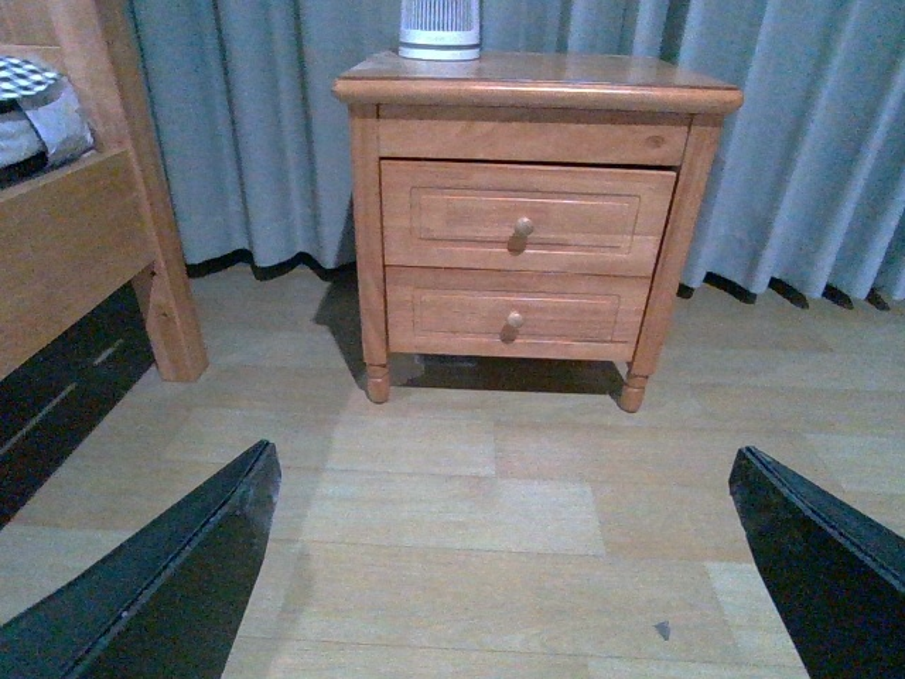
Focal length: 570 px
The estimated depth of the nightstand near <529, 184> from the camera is 69.7 cm.
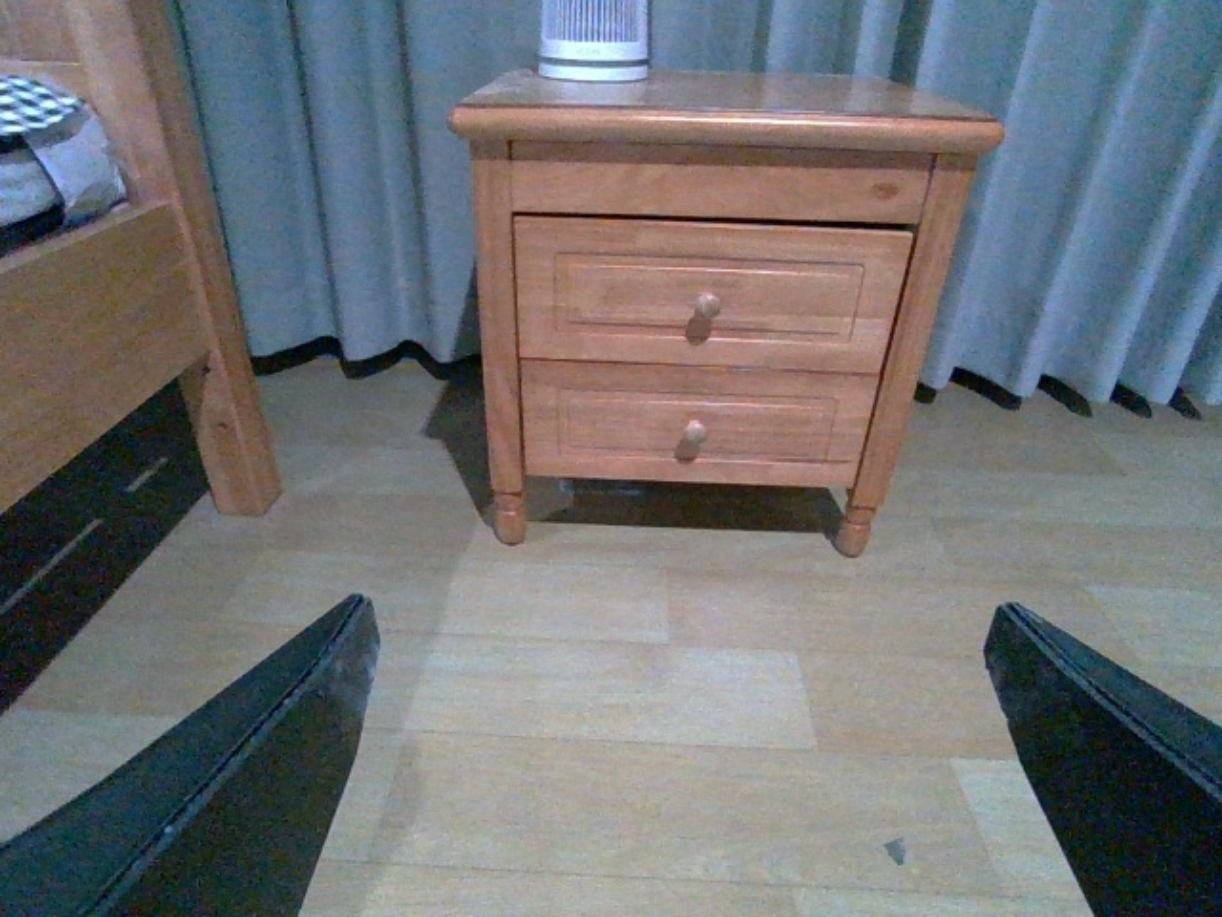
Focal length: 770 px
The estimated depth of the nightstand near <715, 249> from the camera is 69.7 cm.
